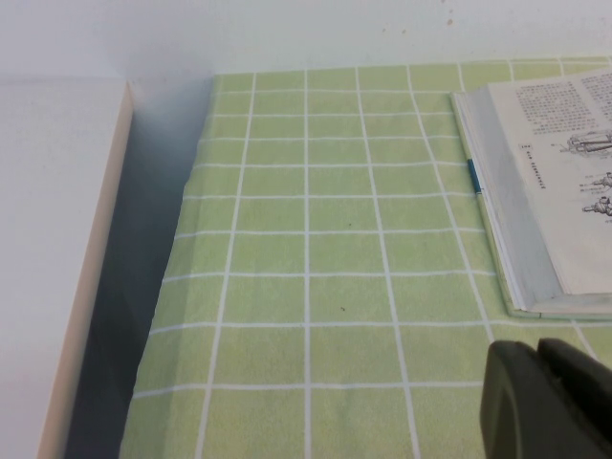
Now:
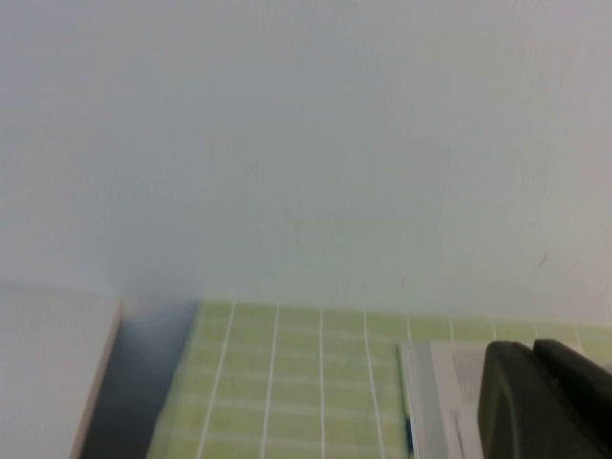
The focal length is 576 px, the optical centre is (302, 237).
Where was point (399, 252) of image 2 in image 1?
out of view
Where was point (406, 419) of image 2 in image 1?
[468, 161]
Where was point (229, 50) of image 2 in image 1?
out of view
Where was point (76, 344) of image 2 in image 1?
[84, 131]
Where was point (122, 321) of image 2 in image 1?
[134, 111]
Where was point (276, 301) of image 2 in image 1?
[303, 65]
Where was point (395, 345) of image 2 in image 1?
[446, 94]
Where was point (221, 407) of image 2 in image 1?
[254, 172]
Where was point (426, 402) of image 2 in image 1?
[490, 140]
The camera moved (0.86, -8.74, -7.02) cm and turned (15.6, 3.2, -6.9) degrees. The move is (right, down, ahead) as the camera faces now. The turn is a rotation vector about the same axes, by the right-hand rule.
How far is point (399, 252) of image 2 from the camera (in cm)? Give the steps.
In image 1: out of view, so can't triangulate
Depth by eye ≈ 65.0 cm
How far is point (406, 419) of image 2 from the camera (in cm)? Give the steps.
In image 1: (468, 161)
Lens distortion: small
Without the rotation = (468, 161) rotated by (-15.6, -3.2, 6.9) degrees = (433, 337)
Parallax in y = 337 - 419 = -82 px
Pixels from centre = 337 - 237 = 100 px
Depth = (focal length × move down - pixels from centre × move ahead) / parallax = (576 × (-8.74) - 100 × (-7.02)) / (-82) = (-5034.24 - (-702)) / (-82) = -4332.24 / (-82) = 52.8 cm
